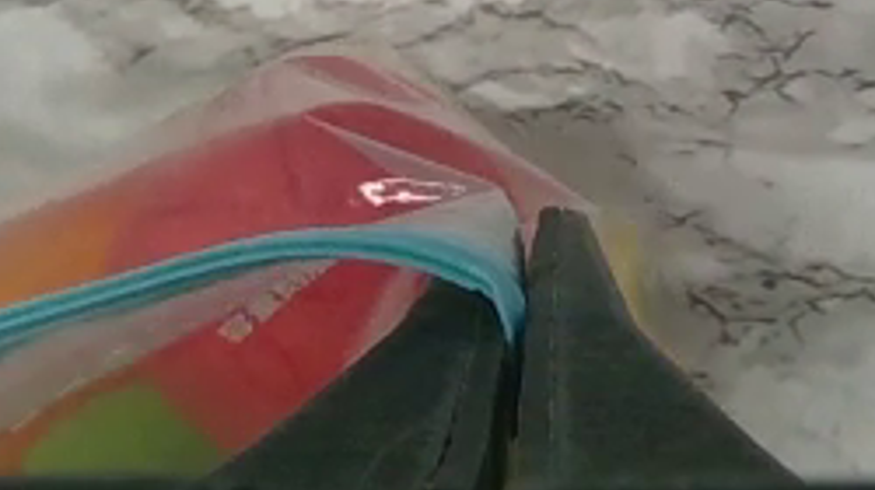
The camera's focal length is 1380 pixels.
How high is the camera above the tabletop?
32.7 centimeters
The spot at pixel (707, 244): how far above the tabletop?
0.0 centimeters
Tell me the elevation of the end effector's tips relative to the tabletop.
18.2 centimeters
